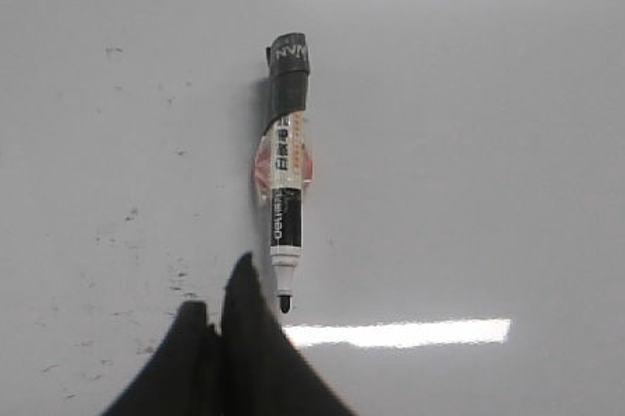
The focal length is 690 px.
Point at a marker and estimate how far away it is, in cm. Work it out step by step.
Location: (289, 174)
Endpoints: (284, 35), (288, 311)
Size in the image = sqrt((288 - 284)**2 + (311 - 35)**2) = 276 px
True size ~ 13.6 cm
Distance = focal length * true size / size in the image = 690 * 13.6 / 276 = 34.0 cm
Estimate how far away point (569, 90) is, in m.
0.363
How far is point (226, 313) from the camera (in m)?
0.114
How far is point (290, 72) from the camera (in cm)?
34.0
